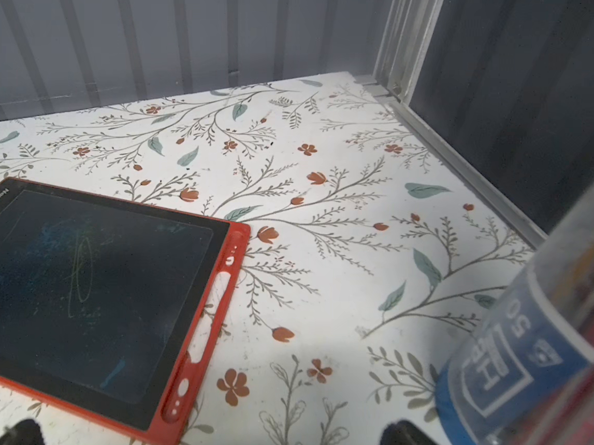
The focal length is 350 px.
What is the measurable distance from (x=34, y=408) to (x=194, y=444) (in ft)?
0.276

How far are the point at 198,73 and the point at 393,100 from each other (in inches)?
9.06

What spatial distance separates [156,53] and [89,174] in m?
0.170

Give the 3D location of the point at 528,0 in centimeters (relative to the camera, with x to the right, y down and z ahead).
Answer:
(17.5, -16.2, 33.4)

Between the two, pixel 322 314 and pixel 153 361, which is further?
pixel 322 314

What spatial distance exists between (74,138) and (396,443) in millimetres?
351

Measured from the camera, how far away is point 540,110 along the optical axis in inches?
13.19

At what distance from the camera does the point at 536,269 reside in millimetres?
136

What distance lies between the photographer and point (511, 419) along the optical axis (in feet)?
0.478

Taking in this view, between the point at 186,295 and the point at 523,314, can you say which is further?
the point at 186,295

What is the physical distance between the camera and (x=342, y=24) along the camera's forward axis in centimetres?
43.1

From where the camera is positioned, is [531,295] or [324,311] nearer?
[531,295]

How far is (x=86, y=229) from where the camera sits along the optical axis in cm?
23.0

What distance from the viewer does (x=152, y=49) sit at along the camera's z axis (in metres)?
0.371

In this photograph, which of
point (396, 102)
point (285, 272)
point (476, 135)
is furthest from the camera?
point (396, 102)

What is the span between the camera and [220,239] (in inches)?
9.39

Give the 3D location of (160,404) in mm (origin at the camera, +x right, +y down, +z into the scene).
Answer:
(-68, 85, 158)

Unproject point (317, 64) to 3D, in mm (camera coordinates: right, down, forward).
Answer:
(19, -178, 451)

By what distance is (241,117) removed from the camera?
1.184 feet

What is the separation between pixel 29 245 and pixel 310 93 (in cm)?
31.5

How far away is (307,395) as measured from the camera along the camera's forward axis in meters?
0.177

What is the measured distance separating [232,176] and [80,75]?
231mm

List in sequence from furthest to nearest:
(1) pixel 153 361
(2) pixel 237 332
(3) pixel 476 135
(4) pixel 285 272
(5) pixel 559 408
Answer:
(3) pixel 476 135 → (4) pixel 285 272 → (2) pixel 237 332 → (1) pixel 153 361 → (5) pixel 559 408
